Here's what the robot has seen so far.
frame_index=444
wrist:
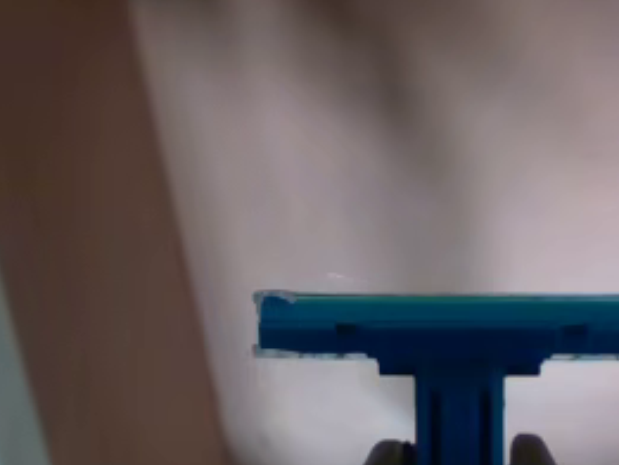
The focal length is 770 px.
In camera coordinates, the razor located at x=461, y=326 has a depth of 8.3 cm.
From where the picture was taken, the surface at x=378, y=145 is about 17.6 cm away.
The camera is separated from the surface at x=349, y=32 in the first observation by 17.1 cm.
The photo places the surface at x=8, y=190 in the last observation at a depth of 11.0 cm.
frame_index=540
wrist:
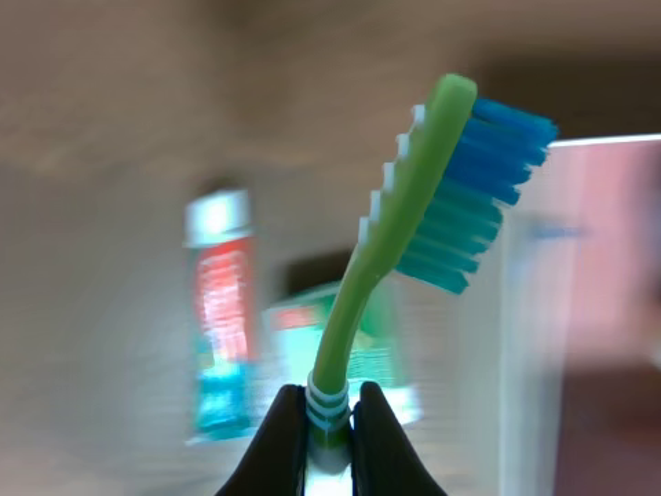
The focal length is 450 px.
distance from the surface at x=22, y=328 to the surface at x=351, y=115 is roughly 21.9 cm
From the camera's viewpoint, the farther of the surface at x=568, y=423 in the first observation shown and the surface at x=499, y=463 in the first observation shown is the surface at x=568, y=423 in the first observation shown.
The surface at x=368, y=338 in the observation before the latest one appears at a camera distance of 8.5 cm.
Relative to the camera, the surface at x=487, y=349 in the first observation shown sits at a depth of 8.3 cm.
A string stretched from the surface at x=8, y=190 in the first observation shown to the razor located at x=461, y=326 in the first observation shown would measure 6.4 cm.
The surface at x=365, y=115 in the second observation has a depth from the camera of 25.4 cm.
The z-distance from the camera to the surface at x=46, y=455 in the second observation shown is 25.5 cm.
